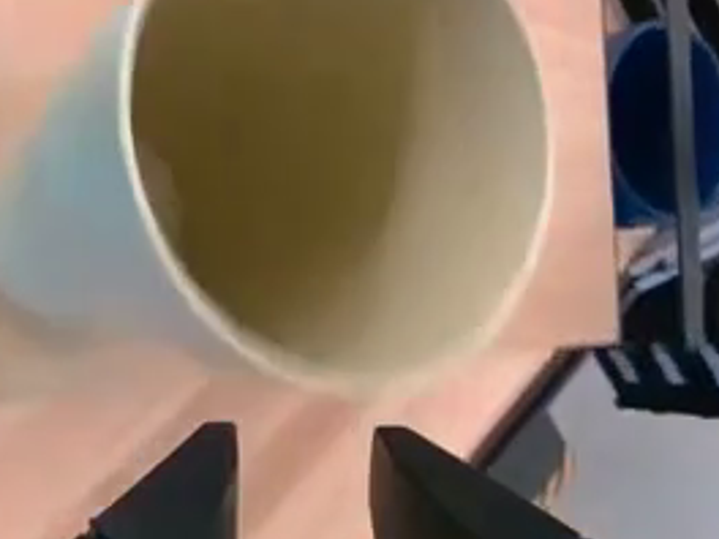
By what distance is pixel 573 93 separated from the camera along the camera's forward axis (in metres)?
0.349

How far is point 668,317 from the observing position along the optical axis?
0.745 meters

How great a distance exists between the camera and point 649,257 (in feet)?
1.940

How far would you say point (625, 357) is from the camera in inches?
31.64

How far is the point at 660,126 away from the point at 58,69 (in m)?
0.353

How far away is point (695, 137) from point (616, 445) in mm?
1455

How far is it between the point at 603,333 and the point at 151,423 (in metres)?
0.196

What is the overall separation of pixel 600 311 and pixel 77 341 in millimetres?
205

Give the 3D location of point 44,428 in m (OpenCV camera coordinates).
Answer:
(-0.136, 0.069, 0.364)

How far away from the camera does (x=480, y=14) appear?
0.113 m

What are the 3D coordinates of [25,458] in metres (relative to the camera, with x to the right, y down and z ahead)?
(-0.143, 0.081, 0.359)

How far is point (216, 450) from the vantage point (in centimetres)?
9.3

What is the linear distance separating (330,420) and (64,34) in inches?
10.57

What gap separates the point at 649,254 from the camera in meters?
0.591

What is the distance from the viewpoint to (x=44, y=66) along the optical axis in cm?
22.8

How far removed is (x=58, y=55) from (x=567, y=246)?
0.653 feet

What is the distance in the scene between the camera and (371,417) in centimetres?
46.7

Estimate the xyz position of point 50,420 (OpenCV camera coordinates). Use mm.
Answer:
(-134, 65, 366)
